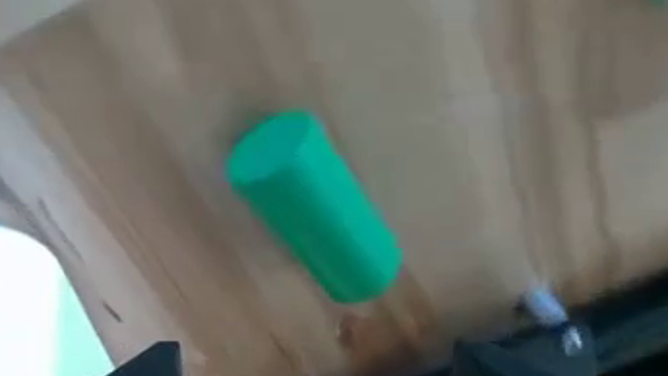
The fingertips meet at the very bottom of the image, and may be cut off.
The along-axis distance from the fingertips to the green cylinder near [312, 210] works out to nine centimetres.
